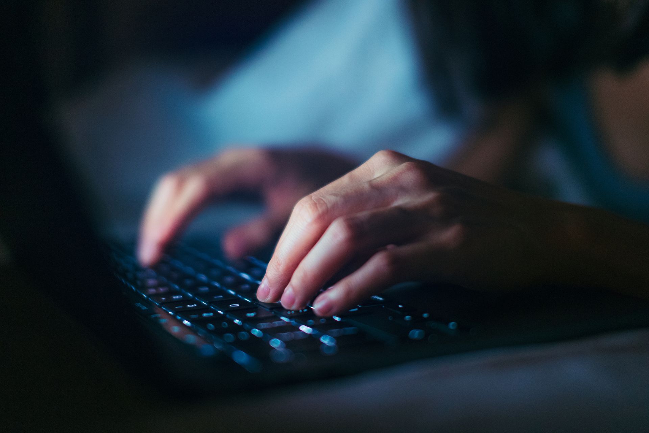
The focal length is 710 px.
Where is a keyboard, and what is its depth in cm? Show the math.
Position in the image: (264, 326)
Endpoints: (116, 274), (466, 337)
Size in the image = √((466 − 116)² + (337 − 274)²) = 356 px
True size ≈ 19.0 cm
Depth = focal length × true size / size in the image = 710 × 19.0 / 356 = 37.9 cm
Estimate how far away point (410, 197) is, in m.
0.45
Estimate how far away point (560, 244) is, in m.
0.47
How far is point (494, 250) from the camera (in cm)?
44.9
